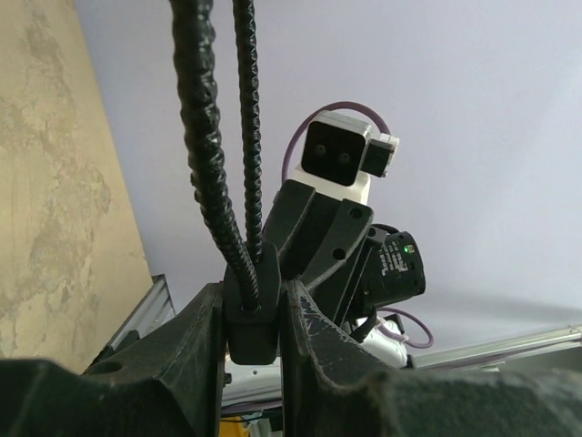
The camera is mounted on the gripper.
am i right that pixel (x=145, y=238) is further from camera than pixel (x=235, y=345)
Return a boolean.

True

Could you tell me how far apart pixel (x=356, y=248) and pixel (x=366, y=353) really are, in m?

0.165

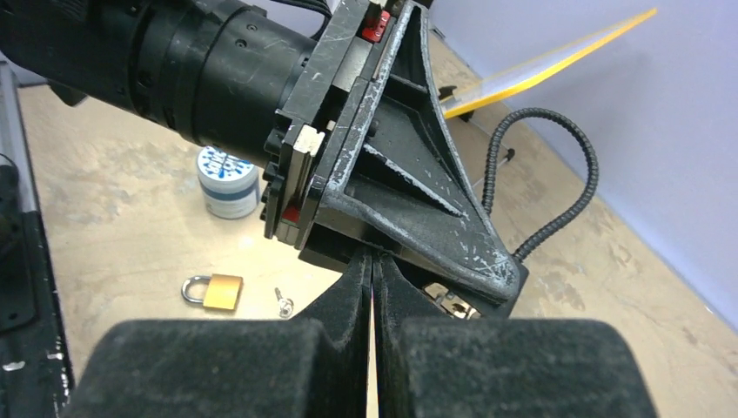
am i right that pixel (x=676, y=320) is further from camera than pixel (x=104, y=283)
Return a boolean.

True

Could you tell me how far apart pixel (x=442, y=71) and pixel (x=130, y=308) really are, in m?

0.629

